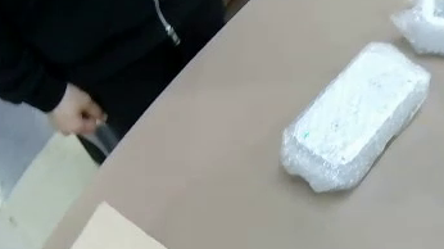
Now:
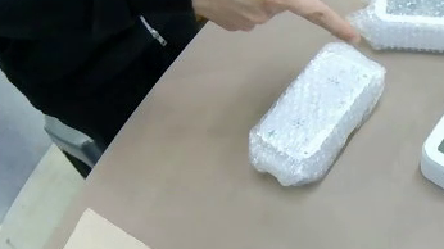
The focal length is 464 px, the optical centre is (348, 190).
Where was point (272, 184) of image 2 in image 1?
[303, 188]
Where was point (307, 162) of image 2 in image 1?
[344, 168]
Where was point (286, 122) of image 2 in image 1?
[323, 124]
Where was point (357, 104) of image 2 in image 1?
[399, 110]
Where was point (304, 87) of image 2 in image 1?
[345, 88]
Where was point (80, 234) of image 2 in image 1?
[93, 229]
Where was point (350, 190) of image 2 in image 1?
[386, 201]
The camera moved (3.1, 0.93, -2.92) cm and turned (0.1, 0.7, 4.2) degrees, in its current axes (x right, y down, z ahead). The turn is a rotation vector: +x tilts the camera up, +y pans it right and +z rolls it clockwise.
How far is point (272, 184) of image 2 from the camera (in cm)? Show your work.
Same point in image 1: (303, 188)
Lens distortion: small
Corrected for the turn = (303, 188) rotated by (-0.1, -0.7, -4.2) degrees = (297, 192)
Parallax in x = 297 - 272 = 25 px
Pixels from centre = 297 - 348 = -51 px
Depth = (focal length * move right - pixels from centre * move ahead) / parallax = (464 * 3.1 - (-51) * (-2.92)) / 25 = (1438.4 - 148.92) / 25 = 1289.48 / 25 = 51.6 cm
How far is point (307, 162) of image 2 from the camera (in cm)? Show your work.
Same point in image 1: (344, 168)
Lens distortion: small
Corrected for the turn = (344, 168) rotated by (-0.1, -0.7, -4.2) degrees = (337, 169)
Parallax in x = 337 - 307 = 30 px
Pixels from centre = 337 - 348 = -11 px
Depth = (focal length * move right - pixels from centre * move ahead) / parallax = (464 * 3.1 - (-11) * (-2.92)) / 30 = (1438.4 - 32.12) / 30 = 1406.28 / 30 = 46.9 cm
